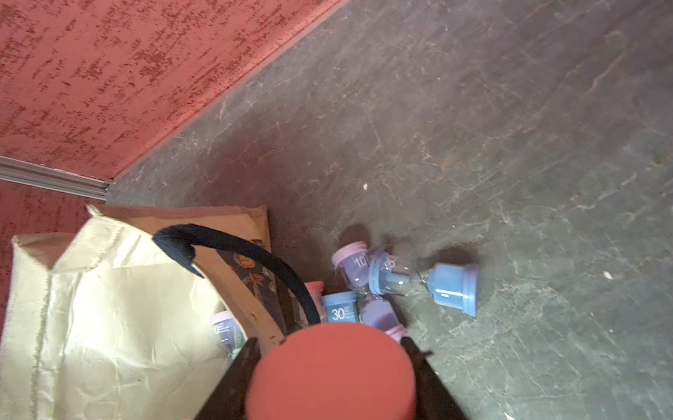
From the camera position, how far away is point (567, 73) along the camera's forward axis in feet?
0.938

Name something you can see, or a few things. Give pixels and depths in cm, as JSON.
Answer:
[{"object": "pink hourglass", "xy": [332, 388], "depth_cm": 7.3}]

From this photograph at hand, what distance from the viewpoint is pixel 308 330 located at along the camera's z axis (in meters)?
0.087

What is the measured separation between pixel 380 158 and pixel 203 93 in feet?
1.379

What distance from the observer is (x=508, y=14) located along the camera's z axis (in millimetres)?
321

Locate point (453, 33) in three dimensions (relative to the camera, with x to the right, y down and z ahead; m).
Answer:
(0.141, -0.202, 0.349)

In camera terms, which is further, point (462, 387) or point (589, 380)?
point (462, 387)

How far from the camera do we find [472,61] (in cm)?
33.1

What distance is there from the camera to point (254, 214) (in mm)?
418

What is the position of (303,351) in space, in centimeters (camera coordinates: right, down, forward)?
(-0.9, 3.6, 8.1)

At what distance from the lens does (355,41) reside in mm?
420

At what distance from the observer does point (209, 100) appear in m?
0.572

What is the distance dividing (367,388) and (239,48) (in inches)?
22.09

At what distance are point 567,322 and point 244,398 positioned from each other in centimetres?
28.5

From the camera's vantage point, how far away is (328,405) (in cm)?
6.9

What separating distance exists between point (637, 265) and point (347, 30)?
0.417 m

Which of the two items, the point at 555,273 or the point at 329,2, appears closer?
the point at 555,273

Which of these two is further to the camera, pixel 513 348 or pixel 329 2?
pixel 329 2
